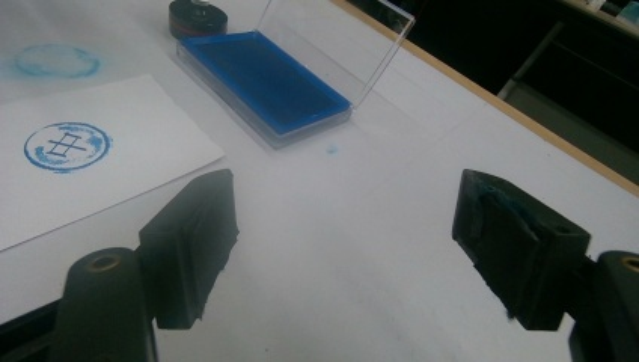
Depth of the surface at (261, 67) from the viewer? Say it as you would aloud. Two hundred eighty-five millimetres
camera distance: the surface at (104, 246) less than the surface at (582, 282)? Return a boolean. False
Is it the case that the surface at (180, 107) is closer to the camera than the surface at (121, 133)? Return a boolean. False
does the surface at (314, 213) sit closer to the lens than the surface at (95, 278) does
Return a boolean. False
